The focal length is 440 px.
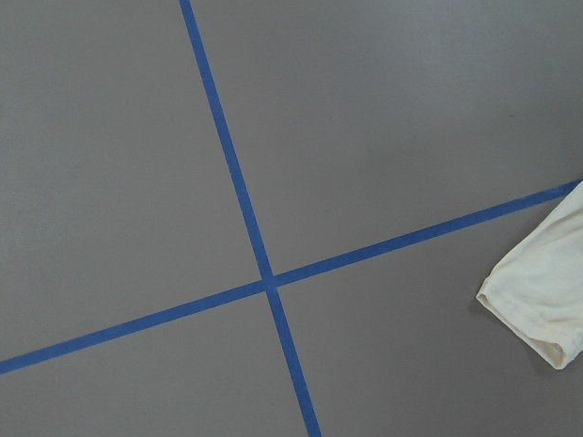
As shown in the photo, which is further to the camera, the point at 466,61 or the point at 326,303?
the point at 466,61

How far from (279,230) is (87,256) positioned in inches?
6.55

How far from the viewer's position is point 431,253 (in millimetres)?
379

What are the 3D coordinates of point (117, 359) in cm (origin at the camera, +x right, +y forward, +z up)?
(-14.3, 35.8, -11.6)

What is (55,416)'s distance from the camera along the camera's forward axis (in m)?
0.349

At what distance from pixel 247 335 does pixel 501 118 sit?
301mm

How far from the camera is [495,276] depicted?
0.367 metres

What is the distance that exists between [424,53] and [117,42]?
0.294m

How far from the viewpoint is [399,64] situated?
0.415 metres

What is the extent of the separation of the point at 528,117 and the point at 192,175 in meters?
0.314

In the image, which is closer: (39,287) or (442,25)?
(39,287)

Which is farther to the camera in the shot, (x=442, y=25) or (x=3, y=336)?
(x=442, y=25)

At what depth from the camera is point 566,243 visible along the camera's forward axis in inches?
14.84

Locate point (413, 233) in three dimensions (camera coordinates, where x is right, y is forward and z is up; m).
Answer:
(0.106, 0.383, -0.013)

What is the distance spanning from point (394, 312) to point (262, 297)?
11.2 centimetres

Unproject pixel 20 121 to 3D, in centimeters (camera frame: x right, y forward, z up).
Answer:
(-25.0, 40.0, 8.9)

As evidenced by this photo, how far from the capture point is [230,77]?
411 millimetres

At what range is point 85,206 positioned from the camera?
384mm

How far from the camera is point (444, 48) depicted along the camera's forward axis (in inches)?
16.49

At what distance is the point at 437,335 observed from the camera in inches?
14.39

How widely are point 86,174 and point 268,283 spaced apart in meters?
0.190
